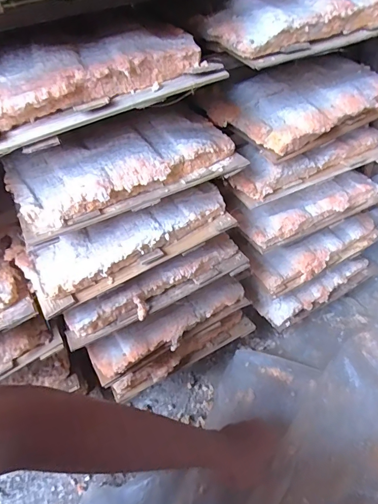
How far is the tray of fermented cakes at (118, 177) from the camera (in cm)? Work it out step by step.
Edge pixels: (16, 217), (231, 140)
Real size ≈ 23.7 cm
Size in pixels = √((231 − 16)² + (217 − 140)²) = 228 px
Focal length ≈ 380 px
Depth = focal length × real size / size in pixels = 380 × 23.7 / 228 = 39.5 cm
